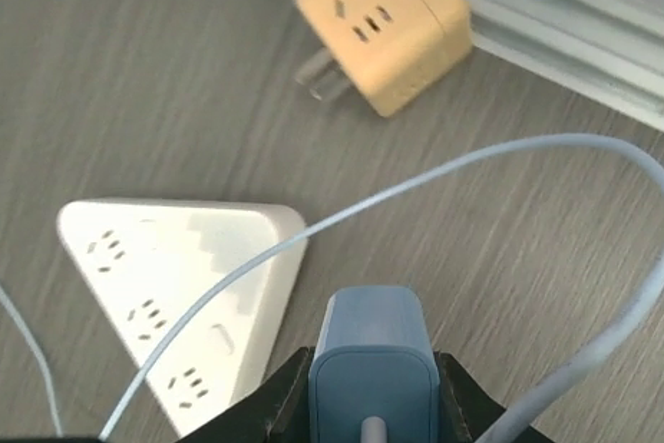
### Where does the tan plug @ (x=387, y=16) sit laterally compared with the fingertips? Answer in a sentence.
The lateral offset of the tan plug @ (x=387, y=16) from the gripper fingertips is 0.2 cm right.

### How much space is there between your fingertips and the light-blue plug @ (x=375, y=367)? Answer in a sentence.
The gap between the jaw tips and the light-blue plug @ (x=375, y=367) is about 3.5 cm.

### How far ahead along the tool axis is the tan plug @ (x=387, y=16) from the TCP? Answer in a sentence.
Ignoring sideways offset, the tan plug @ (x=387, y=16) is ahead of the fingertips along the tool axis by 15.9 cm.

